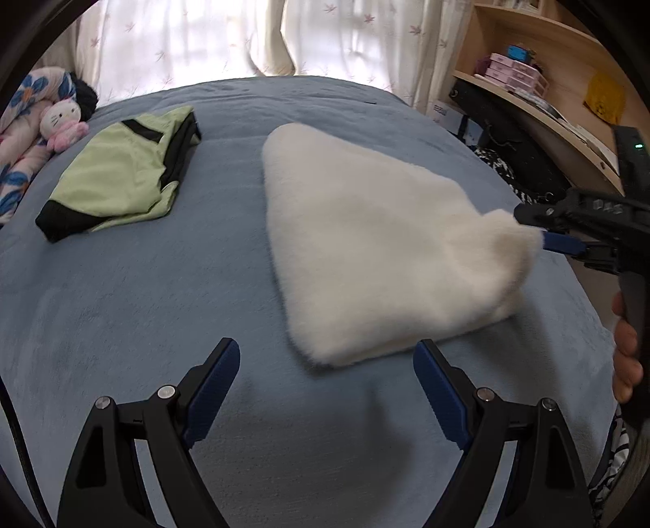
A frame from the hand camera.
Query: How far would I have to move to get from pixel (526, 181) to the cream fleece garment seen at (378, 247) in a straight line?
Options: 12.2 cm | 95.6 cm | 24.2 cm | 48.1 cm
Result: 95.6 cm
Query: Find the depth of pixel (345, 154).
Options: 26.7 cm | 57.4 cm
Result: 26.7 cm
Query: does the cream fleece garment seen at (378, 247) sit further than 10 cm away from the lens
Options: Yes | No
Result: Yes
Query: What is the depth value of pixel (374, 172)?
Options: 25.6 cm | 40.7 cm | 64.7 cm
Result: 25.6 cm
Query: How much farther from the camera is pixel (526, 181) than pixel (362, 182)?
Options: 10.3 cm | 44.4 cm | 21.4 cm
Result: 44.4 cm
Query: Find the depth of pixel (309, 185).
Options: 10.0 cm | 47.6 cm | 21.8 cm | 4.5 cm
Result: 21.8 cm
